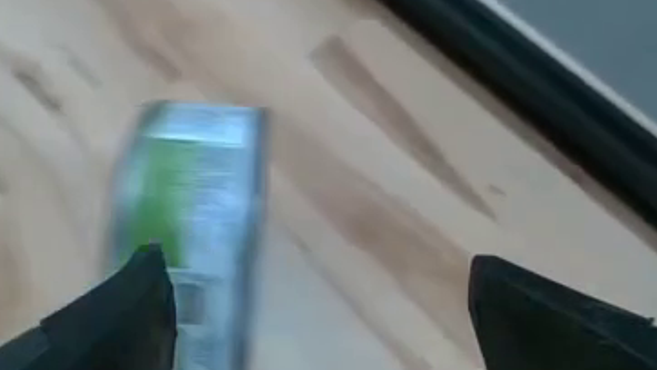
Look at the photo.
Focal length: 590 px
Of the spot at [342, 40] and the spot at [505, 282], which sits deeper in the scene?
spot at [342, 40]
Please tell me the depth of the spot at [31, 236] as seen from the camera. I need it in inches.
8.2
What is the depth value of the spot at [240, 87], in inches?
9.8
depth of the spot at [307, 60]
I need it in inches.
10.2
